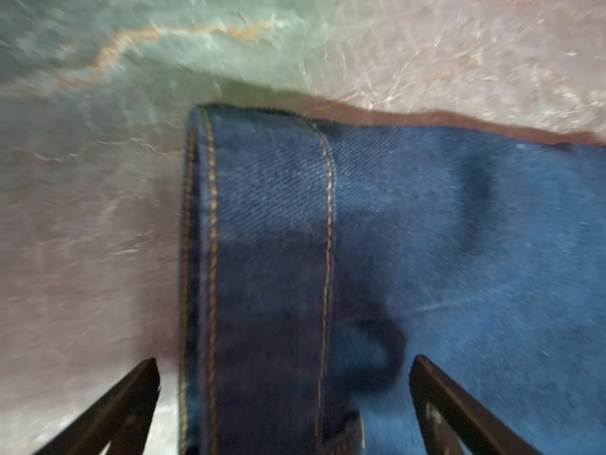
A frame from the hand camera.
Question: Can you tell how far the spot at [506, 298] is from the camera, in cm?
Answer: Around 12.7 cm

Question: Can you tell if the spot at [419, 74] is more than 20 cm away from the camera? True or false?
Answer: False

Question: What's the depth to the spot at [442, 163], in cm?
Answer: Around 11.6 cm

